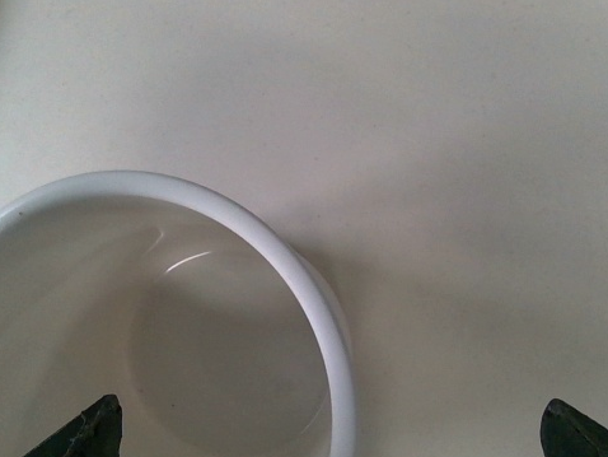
the mug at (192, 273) distance to camera: 7 in.
the mug side relative to gripper (left/right): Left.
